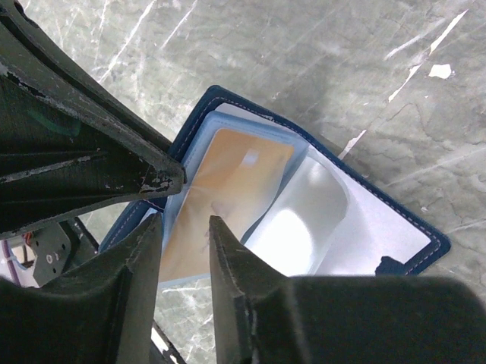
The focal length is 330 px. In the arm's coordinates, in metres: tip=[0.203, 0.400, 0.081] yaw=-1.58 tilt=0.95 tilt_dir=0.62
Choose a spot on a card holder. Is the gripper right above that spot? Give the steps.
Card holder: at (376, 240)
Where the gripper would land: (187, 221)
Gap right in the image ≈ 0.065 m
Gap up in the image ≈ -0.012 m
Image right, in the arm's axes = (cos(yaw), sin(yaw)) = (cos(-1.58), sin(-1.58)) = (-0.009, -1.000)
Image up, in the arm's axes = (-sin(yaw), cos(yaw)) = (1.000, -0.009)
Move = gap right × image right + gap up × image up = 0.065 × (-0.009, -1.000) + (-0.012) × (1.000, -0.009) = (-0.013, -0.065) m
New position = tip + move = (0.203, 0.400) + (-0.013, -0.065) = (0.190, 0.335) m
Distance to move = √((-0.013)² + (-0.065)²) = 0.066 m
Lined up (within 0.02 m)? 0.066 ≥ 0.02, so no
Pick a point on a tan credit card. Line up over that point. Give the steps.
Tan credit card: at (238, 177)
Where the gripper would land: (187, 221)
Gap right in the image ≈ 0.013 m
Gap up in the image ≈ 0.019 m
Image right, in the arm's axes = (cos(yaw), sin(yaw)) = (cos(-1.58), sin(-1.58)) = (-0.009, -1.000)
Image up, in the arm's axes = (-sin(yaw), cos(yaw)) = (1.000, -0.009)
Move = gap right × image right + gap up × image up = 0.013 × (-0.009, -1.000) + 0.019 × (1.000, -0.009) = (0.019, -0.013) m
New position = tip + move = (0.203, 0.400) + (0.019, -0.013) = (0.222, 0.387) m
Distance to move = √(0.019² + (-0.013)²) = 0.023 m
Lined up to begin with (within 0.02 m)? 0.023 ≥ 0.02, so no
